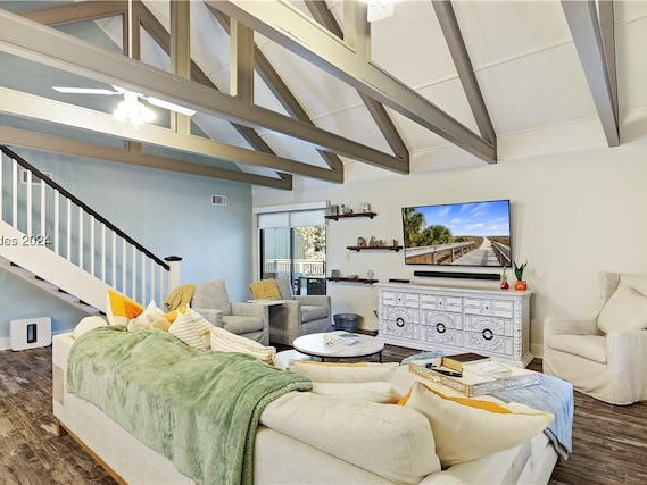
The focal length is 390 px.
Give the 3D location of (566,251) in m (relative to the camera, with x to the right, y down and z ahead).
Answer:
(2.83, 0.11, 4.54)

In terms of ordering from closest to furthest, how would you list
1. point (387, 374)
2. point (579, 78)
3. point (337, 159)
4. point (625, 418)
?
point (387, 374), point (625, 418), point (579, 78), point (337, 159)

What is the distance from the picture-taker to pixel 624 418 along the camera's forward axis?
3052 mm

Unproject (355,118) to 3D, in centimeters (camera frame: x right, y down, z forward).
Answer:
(45, -174, 552)

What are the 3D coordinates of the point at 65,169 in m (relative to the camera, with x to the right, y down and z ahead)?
(-3.78, -1.06, 5.77)

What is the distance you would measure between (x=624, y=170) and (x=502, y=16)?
2.12 meters

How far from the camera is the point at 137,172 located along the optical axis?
21.3 feet

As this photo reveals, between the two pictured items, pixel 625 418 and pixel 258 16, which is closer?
pixel 258 16

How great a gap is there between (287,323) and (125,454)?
313cm

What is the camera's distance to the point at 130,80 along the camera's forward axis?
9.22ft

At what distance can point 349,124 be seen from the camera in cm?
567

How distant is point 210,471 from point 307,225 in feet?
19.2

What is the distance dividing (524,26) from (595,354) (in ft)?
10.0

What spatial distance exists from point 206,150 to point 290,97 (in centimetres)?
164

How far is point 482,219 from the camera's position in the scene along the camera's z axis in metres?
5.00

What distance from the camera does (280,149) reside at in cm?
690

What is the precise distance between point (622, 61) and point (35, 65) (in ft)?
23.1

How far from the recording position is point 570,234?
4.51 meters

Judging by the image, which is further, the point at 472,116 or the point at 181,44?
the point at 472,116

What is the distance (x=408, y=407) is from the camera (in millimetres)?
1237

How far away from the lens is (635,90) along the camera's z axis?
3.87 m

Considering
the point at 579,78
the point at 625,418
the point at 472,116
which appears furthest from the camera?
the point at 472,116
